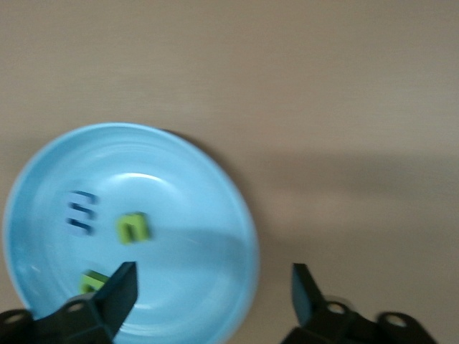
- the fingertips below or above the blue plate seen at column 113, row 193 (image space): below
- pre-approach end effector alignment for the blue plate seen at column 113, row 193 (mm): left: 87, then up: 41
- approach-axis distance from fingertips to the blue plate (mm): 68
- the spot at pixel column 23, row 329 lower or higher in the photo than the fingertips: lower
